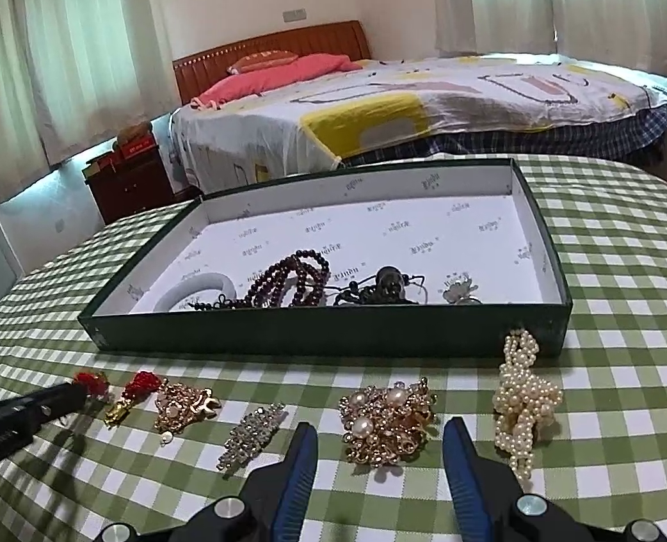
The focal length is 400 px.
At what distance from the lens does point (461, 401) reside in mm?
167

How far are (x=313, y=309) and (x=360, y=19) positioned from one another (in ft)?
10.30

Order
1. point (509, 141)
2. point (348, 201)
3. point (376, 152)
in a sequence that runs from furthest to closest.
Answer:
point (509, 141)
point (376, 152)
point (348, 201)

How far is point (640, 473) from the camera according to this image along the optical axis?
0.11m

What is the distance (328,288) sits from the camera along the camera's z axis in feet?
0.89

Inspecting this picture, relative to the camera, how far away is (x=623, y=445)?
122 mm

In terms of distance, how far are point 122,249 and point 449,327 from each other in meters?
0.45

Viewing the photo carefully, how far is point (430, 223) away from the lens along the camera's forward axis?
31.8cm

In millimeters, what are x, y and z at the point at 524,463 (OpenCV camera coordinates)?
(71, 70, 120)

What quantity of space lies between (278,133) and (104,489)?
606 millimetres

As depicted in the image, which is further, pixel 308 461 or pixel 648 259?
pixel 648 259

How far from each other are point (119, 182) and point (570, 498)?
237.0 centimetres

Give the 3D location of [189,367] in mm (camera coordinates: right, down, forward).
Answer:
(-93, 58, 234)

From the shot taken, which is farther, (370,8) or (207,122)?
(370,8)

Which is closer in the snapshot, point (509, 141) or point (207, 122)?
point (509, 141)

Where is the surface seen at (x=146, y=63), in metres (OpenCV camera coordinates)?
(-1.182, -1.337, 2.009)

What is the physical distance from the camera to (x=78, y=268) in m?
0.48

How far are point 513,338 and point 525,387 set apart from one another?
3.1 cm

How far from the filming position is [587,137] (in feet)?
2.82

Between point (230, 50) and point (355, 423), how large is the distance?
2.75m

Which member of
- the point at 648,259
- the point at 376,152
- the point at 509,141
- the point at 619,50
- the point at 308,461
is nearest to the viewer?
the point at 308,461

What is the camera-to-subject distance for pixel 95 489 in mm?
163

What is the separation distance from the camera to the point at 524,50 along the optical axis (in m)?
1.48
